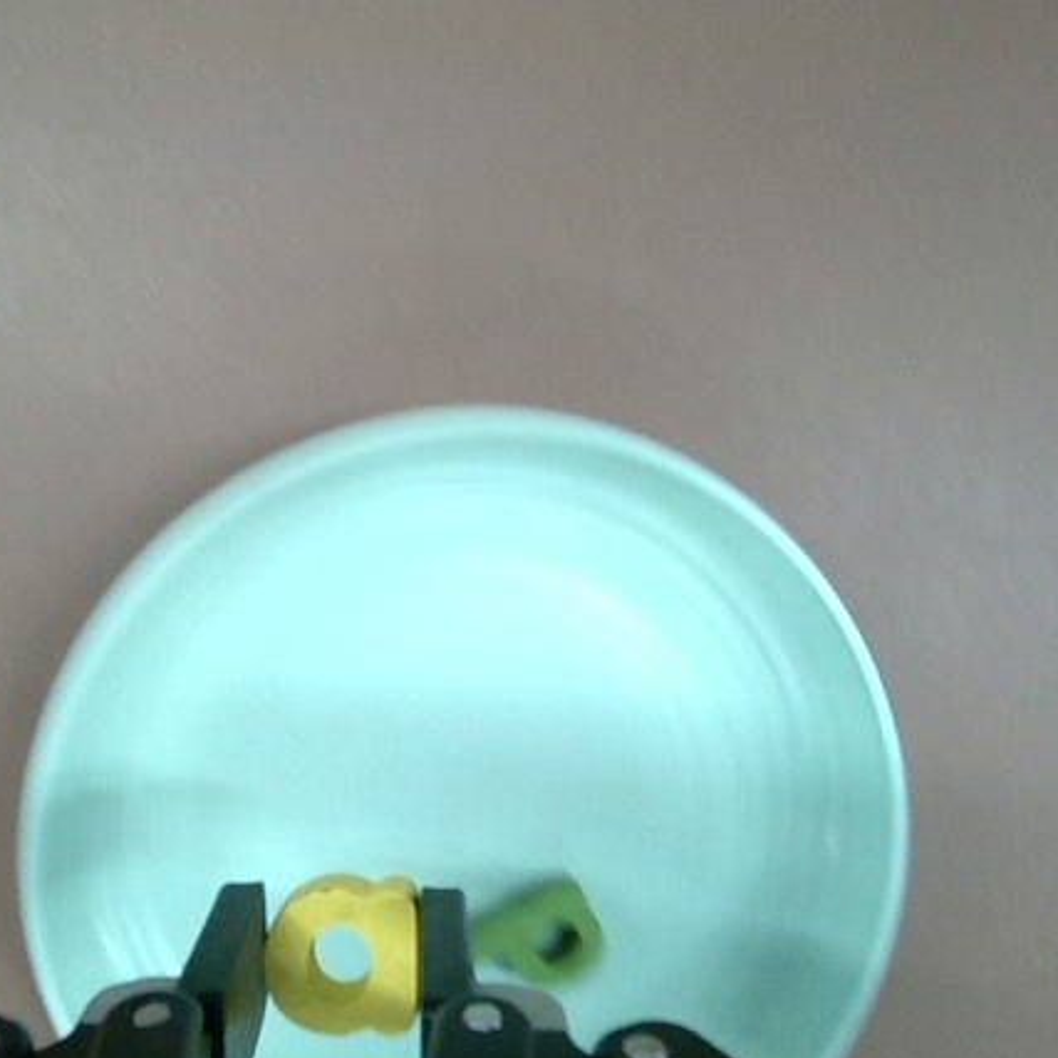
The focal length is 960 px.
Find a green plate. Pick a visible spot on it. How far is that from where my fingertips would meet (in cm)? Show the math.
Where the fingertips would meet: at (347, 947), depth ≈ 16.4 cm
Green plate: at (479, 650), depth ≈ 22.8 cm
Forward = object depth − fingertip depth = 22.8 − 16.4 = 6.4 cm
Right of the fingertips ≈ 2.7 cm
Down from the fingertips ≈ -4.7 cm
Straight-line distance = √(forward² + right² + down²) = √(6.4² + 2.7² + (-4.7)²) = 8.4 cm
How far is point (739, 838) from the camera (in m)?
0.237
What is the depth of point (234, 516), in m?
0.202
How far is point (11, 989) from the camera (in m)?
0.231
